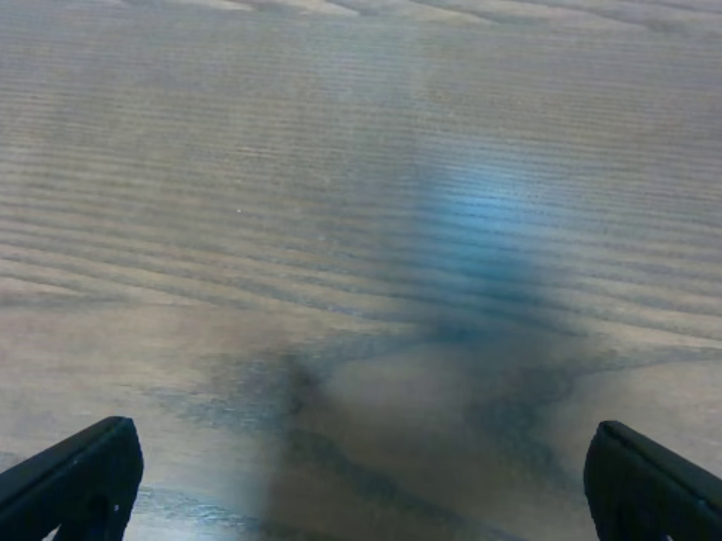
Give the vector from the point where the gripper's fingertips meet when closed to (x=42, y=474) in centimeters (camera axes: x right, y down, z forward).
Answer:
(-4.4, -0.5, -2.6)

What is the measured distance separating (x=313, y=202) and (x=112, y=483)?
14.8cm

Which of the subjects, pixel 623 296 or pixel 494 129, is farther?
pixel 494 129

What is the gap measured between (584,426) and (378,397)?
7.4 cm

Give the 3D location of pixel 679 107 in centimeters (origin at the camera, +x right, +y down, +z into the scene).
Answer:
(15.6, -8.0, 23.8)

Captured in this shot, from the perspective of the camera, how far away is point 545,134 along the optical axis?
0.760ft

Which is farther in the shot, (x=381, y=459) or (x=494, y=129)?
(x=494, y=129)

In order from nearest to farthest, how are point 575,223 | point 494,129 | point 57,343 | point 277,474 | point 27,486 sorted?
1. point 27,486
2. point 277,474
3. point 57,343
4. point 575,223
5. point 494,129

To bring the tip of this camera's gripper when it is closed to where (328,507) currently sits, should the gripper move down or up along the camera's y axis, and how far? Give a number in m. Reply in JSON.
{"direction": "down", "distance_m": 0.045}

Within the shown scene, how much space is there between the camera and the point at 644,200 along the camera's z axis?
21.5cm

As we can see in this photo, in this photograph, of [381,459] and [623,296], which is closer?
[381,459]

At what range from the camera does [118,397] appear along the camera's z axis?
0.179m

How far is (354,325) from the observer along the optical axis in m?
0.191

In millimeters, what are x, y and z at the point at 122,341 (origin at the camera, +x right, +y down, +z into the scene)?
(-93, 28, 188)

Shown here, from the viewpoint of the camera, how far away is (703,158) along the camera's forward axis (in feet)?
0.736

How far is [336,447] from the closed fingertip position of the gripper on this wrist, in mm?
81

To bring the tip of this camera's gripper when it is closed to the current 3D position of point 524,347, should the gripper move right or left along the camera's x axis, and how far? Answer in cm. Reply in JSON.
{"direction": "right", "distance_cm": 6.3}

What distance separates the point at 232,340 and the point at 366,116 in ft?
0.408

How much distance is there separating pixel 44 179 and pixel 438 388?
198 millimetres

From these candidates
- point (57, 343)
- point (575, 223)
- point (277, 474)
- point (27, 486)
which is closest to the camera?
point (27, 486)

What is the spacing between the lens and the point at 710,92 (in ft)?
0.795

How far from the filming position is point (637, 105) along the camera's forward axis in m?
0.239

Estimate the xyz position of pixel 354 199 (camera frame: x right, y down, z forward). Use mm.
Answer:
(-3, -32, 216)

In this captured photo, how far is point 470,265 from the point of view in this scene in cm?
20.1

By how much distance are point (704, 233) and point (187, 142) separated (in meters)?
0.235

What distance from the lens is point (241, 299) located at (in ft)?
0.641

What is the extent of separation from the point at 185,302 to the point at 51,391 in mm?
57
